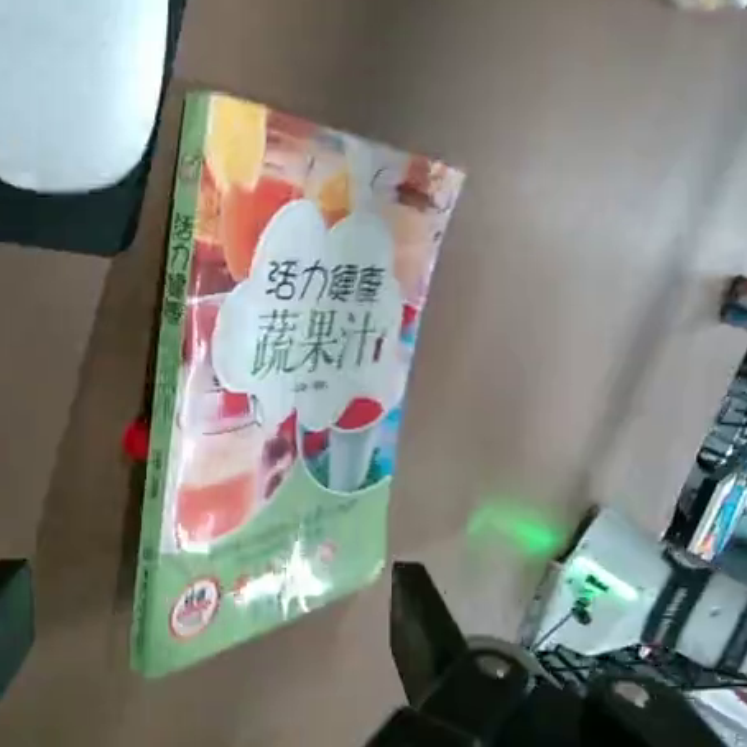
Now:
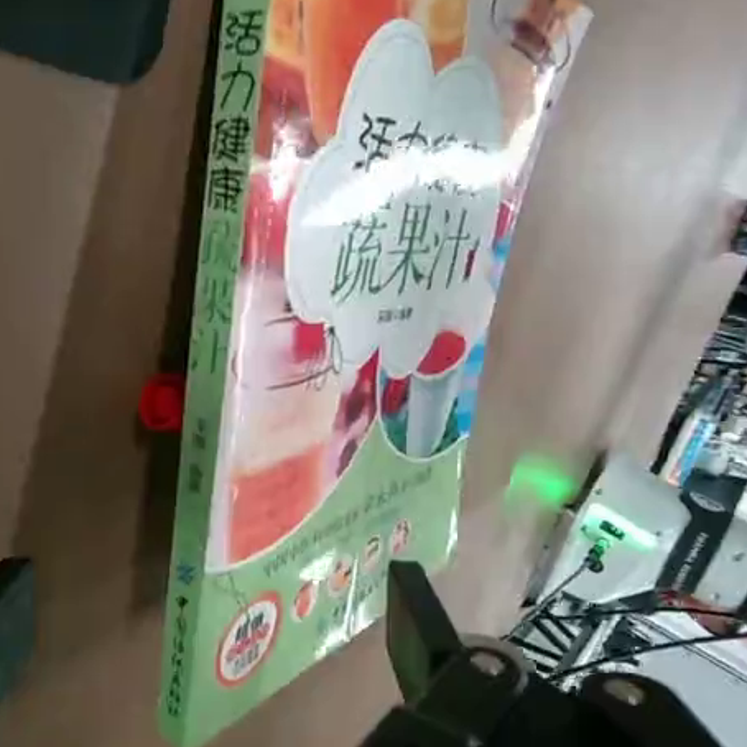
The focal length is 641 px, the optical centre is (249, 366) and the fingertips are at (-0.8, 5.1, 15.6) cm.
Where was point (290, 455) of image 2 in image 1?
[224, 480]
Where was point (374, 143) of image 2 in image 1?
[281, 277]
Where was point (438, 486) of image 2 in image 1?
[363, 515]
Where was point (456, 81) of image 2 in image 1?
[348, 230]
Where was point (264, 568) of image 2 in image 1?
[205, 557]
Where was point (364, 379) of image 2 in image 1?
[285, 430]
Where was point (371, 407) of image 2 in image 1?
[292, 451]
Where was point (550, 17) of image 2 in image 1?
[428, 180]
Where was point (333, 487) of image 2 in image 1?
[262, 506]
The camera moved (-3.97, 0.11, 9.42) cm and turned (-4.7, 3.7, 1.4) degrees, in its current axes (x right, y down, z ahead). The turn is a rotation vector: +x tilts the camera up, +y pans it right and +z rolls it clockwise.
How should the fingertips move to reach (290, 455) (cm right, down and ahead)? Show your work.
Match in image 1: (224, 480)
Lens distortion: small
Without the rotation = (224, 480) rotated by (4.7, -3.7, -1.4) degrees = (185, 428)
Disparity in x = 185 - 290 = -105 px
Pixels from centre = 185 - 249 = -64 px
Depth = (focal length × move right - pixels from centre × move ahead) / disparity = (641 × (-3.97) - (-64) × 9.42) / (-105) = (-2544.77 - (-602.88)) / (-105) = -1941.89 / (-105) = 18.5 cm
Right of the camera = (x - centre x) × depth / focal length = (290 - 249) × 18.5 / 641 = 1.2 cm
Down from the camera = (y - centre y) × depth / focal length = (455 - 366) × 18.5 / 641 = 2.6 cm
Offset = (right, down, depth) - fingertips = (1.2, 2.6, 18.5) - (-0.8, 5.1, 15.6) = (2.0, -2.5, 2.9) cm
Would the fingertips close on that exact spot? no
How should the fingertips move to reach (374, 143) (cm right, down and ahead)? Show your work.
Match in image 1: (281, 277)
Lens distortion: small
Without the rotation = (281, 277) rotated by (4.7, -3.7, -1.4) degrees = (237, 223)
Disparity in x = 237 - 374 = -137 px
Pixels from centre = 237 - 249 = -12 px
Depth = (focal length × move right - pixels from centre × move ahead) / disparity = (641 × (-3.97) - (-12) × 9.42) / (-137) = (-2544.77 - (-113.04)) / (-137) = -2431.73 / (-137) = 17.7 cm
Right of the camera = (x - centre x) × depth / focal length = (374 - 249) × 17.7 / 641 = 3.5 cm
Down from the camera = (y - centre y) × depth / focal length = (143 - 366) × 17.7 / 641 = -6.2 cm
Offset = (right, down, depth) - fingertips = (3.5, -6.2, 17.7) - (-0.8, 5.1, 15.6) = (4.3, -11.3, 2.1) cm
Would the fingertips close on that exact spot? no
